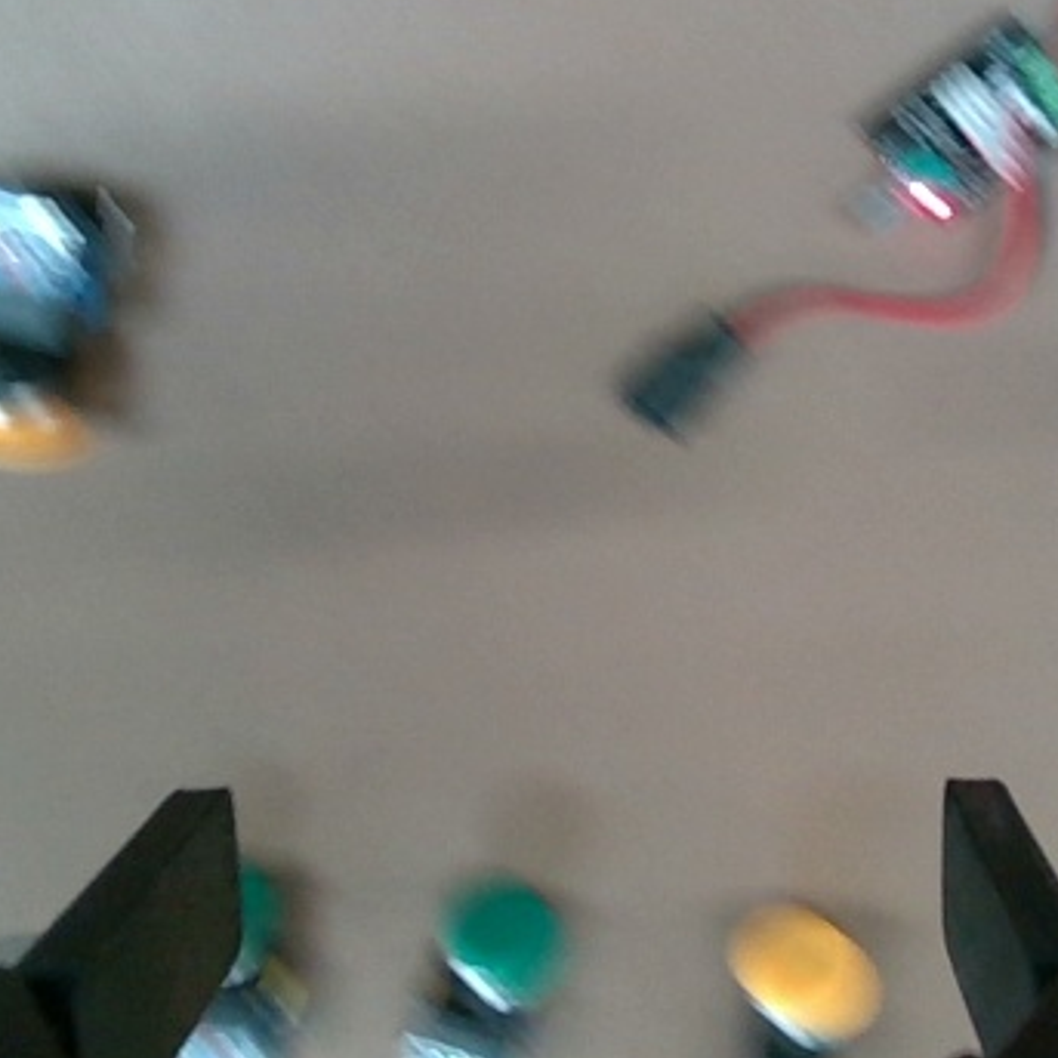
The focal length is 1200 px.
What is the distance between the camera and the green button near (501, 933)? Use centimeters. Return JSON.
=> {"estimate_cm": 40.1}
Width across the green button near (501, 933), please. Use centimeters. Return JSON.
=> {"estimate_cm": 4.4}
